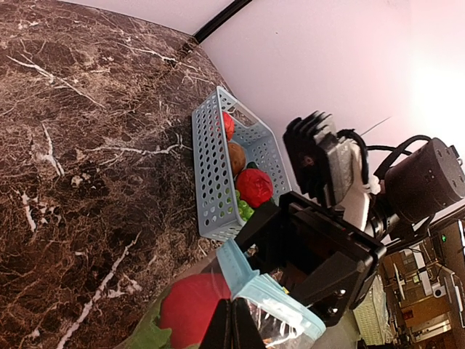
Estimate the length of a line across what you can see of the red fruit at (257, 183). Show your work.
Actual size ≈ 6.5 cm
Edges: (240, 195), (269, 176)
Size in pixels = √((269 - 240)² + (195 - 176)²) = 35 px
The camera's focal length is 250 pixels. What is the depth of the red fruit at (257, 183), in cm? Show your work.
Depth = focal length · actual size / size in pixels = 250 · 6.5 / 35 = 46.4 cm
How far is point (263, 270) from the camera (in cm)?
20.0
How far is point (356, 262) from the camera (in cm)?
13.0
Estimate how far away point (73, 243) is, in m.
0.213
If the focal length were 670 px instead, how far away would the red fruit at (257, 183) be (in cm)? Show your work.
Depth = focal length · actual size / size in pixels = 670 · 6.5 / 35 = 124.4 cm
